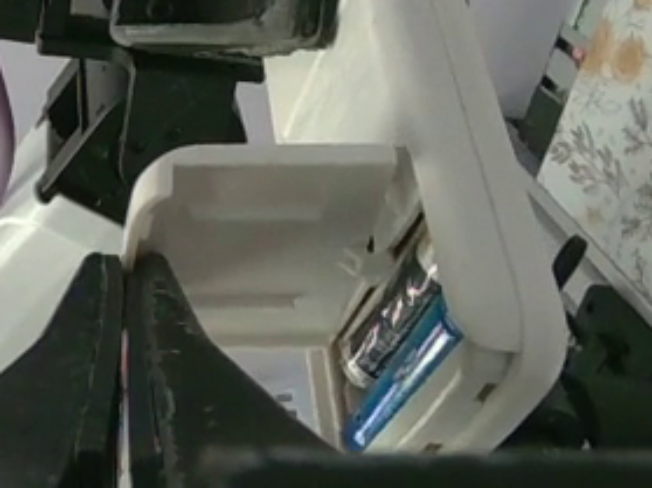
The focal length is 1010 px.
- Range to point [522, 400]? Measure in m. Reply in plain English.
- Looks like 0.132 metres.
- Given point [64, 274] and point [82, 456], return the one closer to the camera. Reply in plain English.
- point [82, 456]
- Who's farther from the camera here, point [162, 22] or point [403, 180]? Reply in plain English.
- Point [162, 22] is further.
- I'd like to know which is nearer the camera: point [356, 295] or point [438, 171]. Reply in plain English.
- The closer one is point [438, 171].
- If I drew a straight line from point [438, 171] to point [403, 180], how long would it be? Measure in m. Reply in plain English.
- That's roughly 0.009 metres.
